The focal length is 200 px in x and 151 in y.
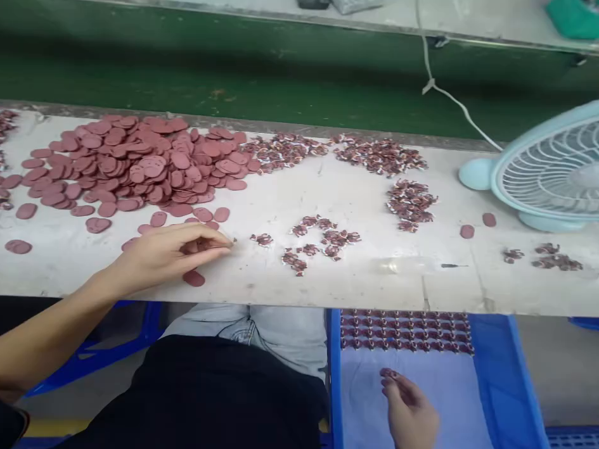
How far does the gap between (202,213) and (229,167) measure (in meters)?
0.113

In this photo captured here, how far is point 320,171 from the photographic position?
0.372m

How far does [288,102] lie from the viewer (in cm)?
42.4

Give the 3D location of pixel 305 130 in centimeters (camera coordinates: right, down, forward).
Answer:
(1.0, -24.1, 39.5)

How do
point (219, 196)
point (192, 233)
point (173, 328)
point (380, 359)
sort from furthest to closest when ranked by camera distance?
point (380, 359) > point (173, 328) > point (219, 196) > point (192, 233)

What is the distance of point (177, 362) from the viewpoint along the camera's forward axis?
1.280 feet

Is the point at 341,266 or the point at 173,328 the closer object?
the point at 341,266

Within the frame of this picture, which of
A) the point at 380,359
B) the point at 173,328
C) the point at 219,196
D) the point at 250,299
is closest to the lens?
the point at 250,299

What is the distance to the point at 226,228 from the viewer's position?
12.73 inches

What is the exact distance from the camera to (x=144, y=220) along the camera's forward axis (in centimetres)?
31.5

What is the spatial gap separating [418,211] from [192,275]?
1.320 ft

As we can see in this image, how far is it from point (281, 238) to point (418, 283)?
0.808 ft

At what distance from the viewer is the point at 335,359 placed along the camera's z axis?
0.407 m

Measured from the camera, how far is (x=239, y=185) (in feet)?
1.133

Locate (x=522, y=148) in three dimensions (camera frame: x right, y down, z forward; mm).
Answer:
(318, -144, 304)

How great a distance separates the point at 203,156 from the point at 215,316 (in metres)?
0.403

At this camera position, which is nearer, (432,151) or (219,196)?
(219,196)

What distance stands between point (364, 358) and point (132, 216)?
66.1cm

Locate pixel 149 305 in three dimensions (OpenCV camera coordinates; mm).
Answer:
(-645, 463, 805)

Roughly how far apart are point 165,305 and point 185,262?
85.2 cm

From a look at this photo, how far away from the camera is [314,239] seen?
12.92 inches

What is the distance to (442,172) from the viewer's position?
398 millimetres

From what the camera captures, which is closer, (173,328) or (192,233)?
(192,233)
